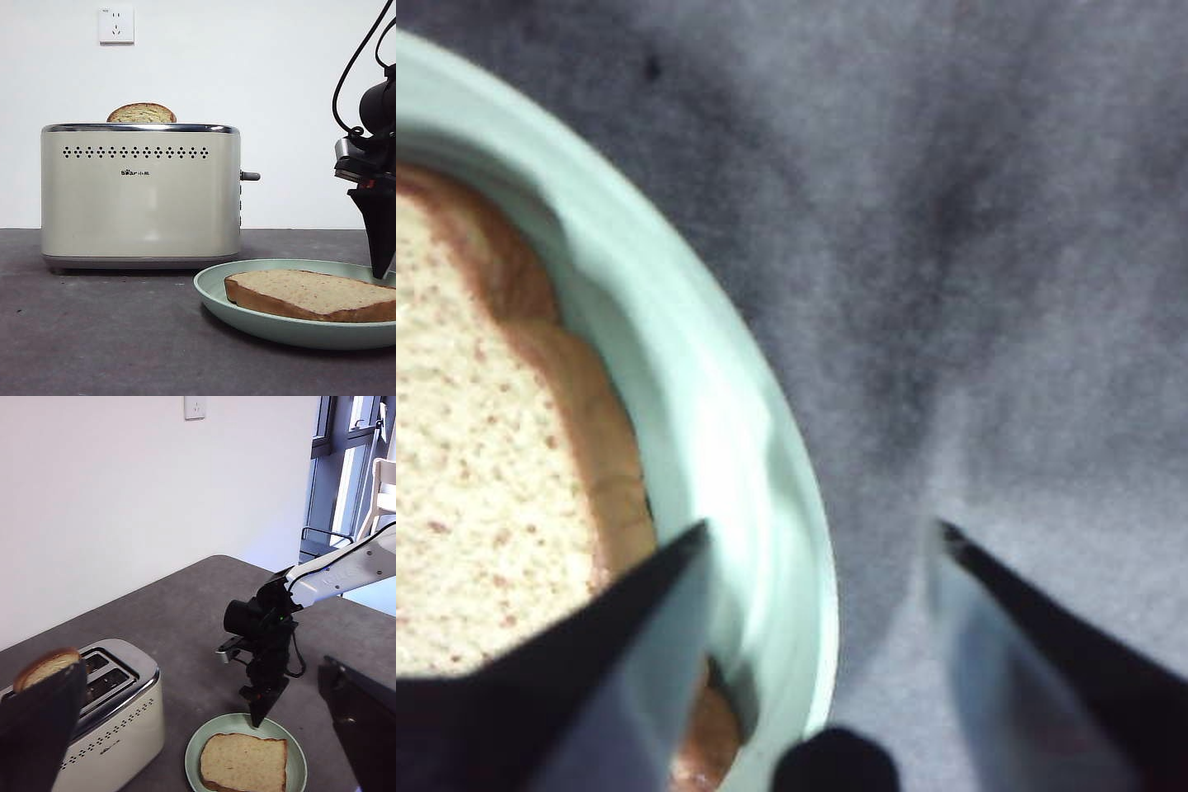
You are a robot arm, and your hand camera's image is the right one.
How much lateral travel brings the tool tip in line with the bread located at (413, 446)? Measure in inches. Round it. Just the number. Use signs: + is right.
-3
